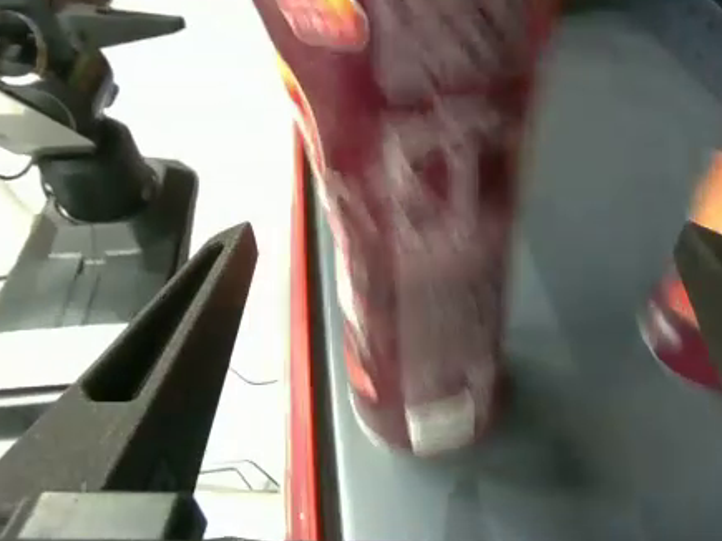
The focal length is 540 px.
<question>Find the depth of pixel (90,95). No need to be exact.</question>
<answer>46 cm</answer>
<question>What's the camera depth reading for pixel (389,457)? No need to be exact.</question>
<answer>22 cm</answer>
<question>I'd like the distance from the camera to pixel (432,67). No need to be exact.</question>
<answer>10 cm</answer>
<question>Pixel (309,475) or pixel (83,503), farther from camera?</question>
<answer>pixel (309,475)</answer>
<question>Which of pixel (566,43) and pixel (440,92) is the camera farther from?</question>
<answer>pixel (566,43)</answer>
